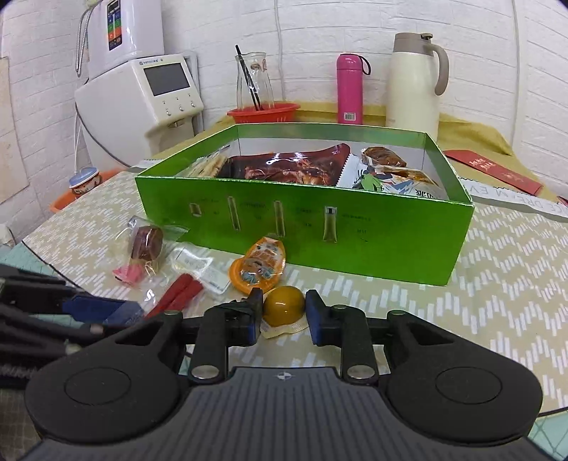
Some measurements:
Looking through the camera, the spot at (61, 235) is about 28.7cm away.
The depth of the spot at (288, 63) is 64.1cm.
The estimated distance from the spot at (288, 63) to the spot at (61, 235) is 68.6cm.
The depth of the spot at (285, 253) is 20.6cm.
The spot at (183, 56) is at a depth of 69.7cm.
